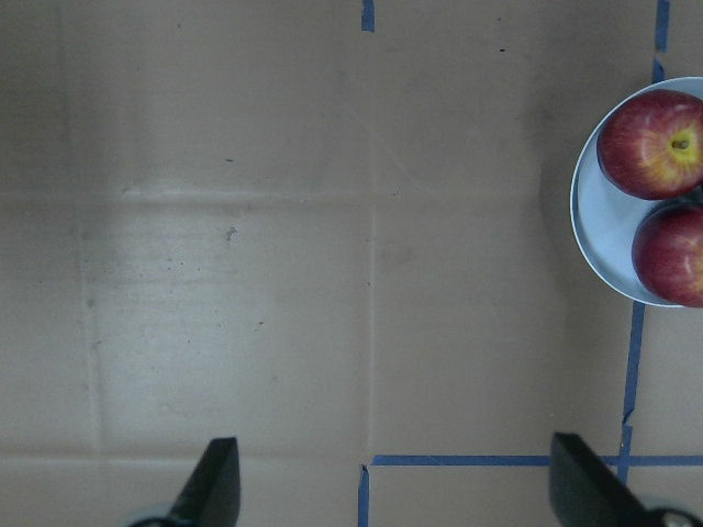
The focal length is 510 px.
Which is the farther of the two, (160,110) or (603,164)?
(160,110)

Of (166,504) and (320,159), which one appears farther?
(166,504)

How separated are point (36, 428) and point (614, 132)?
0.544 meters

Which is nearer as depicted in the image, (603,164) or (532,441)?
(603,164)

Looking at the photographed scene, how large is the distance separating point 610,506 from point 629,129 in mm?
314

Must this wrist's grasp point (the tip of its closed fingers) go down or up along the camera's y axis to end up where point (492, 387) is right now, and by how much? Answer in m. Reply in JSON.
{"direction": "down", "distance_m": 0.052}

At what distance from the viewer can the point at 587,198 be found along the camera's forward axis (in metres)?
0.415

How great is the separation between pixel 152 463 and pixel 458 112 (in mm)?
411

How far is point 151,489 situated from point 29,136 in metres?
0.327

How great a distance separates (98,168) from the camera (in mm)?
422

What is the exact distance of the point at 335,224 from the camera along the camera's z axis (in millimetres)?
428

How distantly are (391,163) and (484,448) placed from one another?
0.267 metres

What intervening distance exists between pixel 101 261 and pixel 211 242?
0.096 meters

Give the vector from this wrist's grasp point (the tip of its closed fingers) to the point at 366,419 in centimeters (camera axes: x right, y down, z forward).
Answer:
(-0.4, 8.3, 29.4)

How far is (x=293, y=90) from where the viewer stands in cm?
41.2

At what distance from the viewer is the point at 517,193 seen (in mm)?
422

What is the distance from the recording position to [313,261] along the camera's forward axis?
1.420 ft

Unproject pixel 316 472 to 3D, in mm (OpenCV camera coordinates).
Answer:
(-38, 194, 462)

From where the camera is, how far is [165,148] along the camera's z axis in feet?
1.375

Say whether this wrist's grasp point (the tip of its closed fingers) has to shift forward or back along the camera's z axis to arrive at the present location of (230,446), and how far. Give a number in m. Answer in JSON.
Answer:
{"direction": "back", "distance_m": 0.021}

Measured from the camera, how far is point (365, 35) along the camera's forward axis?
0.405 metres

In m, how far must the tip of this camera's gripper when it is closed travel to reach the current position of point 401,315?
0.281

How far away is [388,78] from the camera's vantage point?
0.410 metres

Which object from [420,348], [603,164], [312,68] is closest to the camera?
[603,164]

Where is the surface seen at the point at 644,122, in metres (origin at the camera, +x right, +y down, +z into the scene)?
(0.198, -0.095, 0.350)

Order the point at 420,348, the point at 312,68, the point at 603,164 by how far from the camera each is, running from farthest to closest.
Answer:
the point at 420,348 > the point at 312,68 > the point at 603,164

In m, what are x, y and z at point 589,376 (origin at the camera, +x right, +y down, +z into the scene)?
(0.203, 0.102, 0.446)
